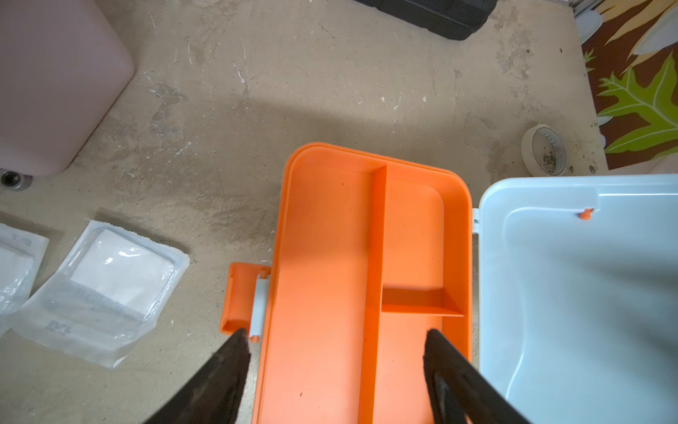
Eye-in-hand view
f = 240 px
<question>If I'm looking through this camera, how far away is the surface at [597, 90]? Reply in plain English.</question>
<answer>Seen from the camera, the surface at [597, 90] lies at a depth of 53.3 cm.</answer>
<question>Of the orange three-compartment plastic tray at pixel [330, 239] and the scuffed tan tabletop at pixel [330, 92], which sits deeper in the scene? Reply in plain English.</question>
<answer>Checking the orange three-compartment plastic tray at pixel [330, 239] against the scuffed tan tabletop at pixel [330, 92], the farther from the camera turns out to be the scuffed tan tabletop.</answer>
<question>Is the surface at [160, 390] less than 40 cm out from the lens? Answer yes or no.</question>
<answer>Yes.</answer>
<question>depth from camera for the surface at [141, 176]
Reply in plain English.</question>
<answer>In this image, the depth of the surface at [141, 176] is roughly 25.3 cm.</answer>
